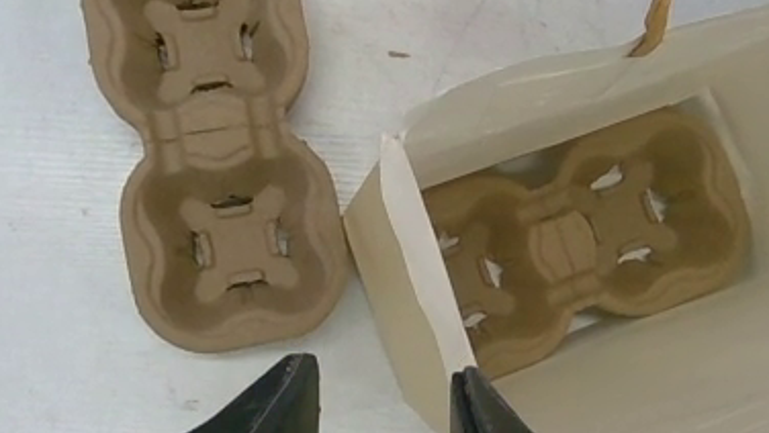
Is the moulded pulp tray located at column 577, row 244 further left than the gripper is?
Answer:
nope
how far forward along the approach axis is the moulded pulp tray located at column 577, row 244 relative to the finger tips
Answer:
about 0.220 m
